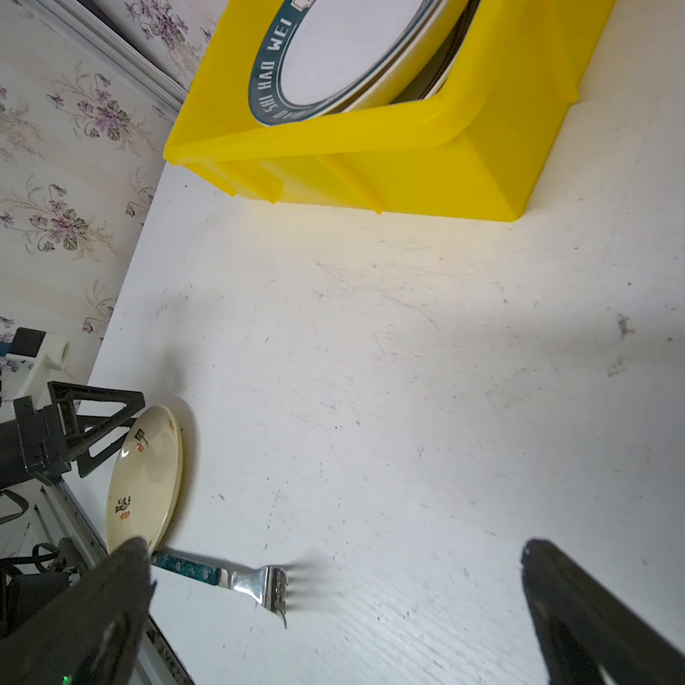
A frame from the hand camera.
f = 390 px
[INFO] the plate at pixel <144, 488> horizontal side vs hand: left
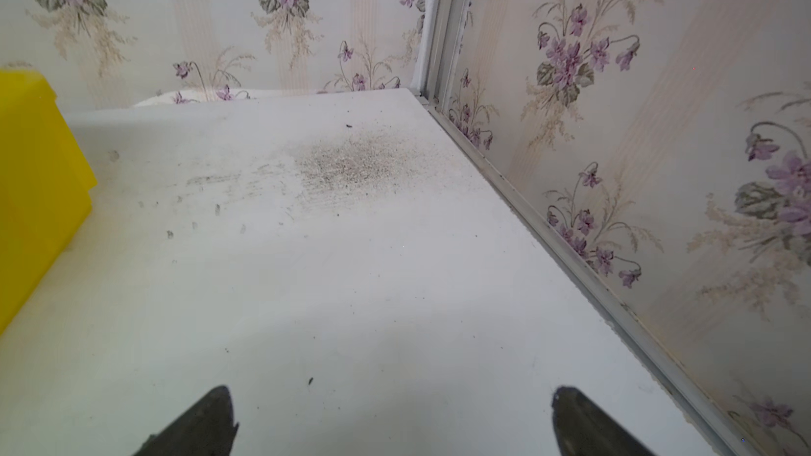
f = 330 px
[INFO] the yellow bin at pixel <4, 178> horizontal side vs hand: left
